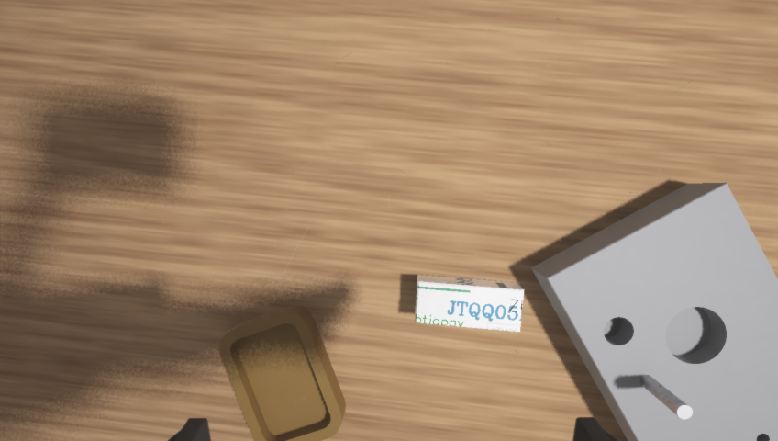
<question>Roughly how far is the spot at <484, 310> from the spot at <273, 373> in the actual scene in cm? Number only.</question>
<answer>13.7</answer>
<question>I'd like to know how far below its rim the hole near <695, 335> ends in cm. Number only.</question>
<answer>1.1</answer>
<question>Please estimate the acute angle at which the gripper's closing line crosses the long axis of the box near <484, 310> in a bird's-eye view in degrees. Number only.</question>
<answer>4</answer>
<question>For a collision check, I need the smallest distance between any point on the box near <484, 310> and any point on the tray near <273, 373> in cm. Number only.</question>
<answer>6.2</answer>
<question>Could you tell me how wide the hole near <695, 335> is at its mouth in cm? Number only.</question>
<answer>3.1</answer>
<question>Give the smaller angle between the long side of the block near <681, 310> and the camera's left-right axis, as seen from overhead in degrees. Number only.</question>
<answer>60</answer>
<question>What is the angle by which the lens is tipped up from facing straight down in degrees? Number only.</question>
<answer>6</answer>
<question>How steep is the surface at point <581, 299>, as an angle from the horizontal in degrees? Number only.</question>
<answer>0</answer>
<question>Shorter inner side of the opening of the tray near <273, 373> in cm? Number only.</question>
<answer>4.5</answer>
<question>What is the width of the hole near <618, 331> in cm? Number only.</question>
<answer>1.6</answer>
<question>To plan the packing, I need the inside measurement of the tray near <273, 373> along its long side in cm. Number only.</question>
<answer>6.9</answer>
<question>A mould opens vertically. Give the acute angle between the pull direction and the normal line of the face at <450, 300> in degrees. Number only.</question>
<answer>0</answer>
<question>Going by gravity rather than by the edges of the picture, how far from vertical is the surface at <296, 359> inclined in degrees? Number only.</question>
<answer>90</answer>
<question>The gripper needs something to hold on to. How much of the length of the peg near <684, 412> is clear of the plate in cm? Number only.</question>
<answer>3.0</answer>
